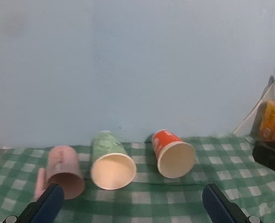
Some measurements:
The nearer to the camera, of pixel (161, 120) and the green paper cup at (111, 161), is the green paper cup at (111, 161).
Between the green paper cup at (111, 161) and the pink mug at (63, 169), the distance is 10 centimetres.
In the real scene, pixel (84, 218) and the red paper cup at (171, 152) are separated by 21 centimetres, point to point.
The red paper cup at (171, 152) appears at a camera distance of 33 centimetres.
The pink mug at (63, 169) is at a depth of 26 centimetres.
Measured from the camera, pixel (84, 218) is 24 centimetres away.
